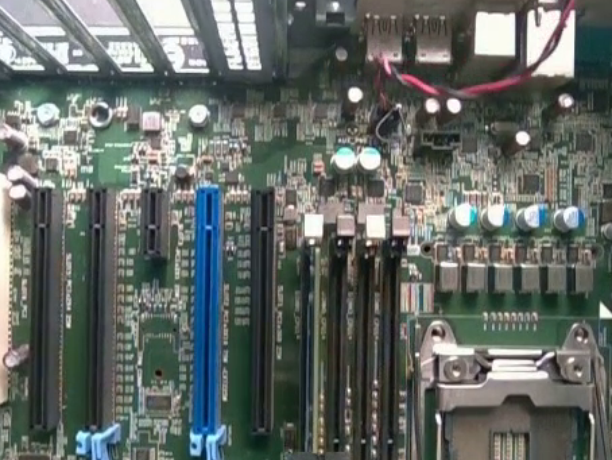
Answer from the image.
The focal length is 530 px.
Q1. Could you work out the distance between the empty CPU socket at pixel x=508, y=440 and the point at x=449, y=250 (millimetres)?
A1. approx. 77 millimetres

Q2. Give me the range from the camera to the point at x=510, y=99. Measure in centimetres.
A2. approx. 21.5 centimetres

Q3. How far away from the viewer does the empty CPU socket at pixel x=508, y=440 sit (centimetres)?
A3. approx. 20.2 centimetres

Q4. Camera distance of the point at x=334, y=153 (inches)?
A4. approx. 8.0 inches

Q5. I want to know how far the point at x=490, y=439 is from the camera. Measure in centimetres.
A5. approx. 20.1 centimetres

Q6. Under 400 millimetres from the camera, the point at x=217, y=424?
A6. yes

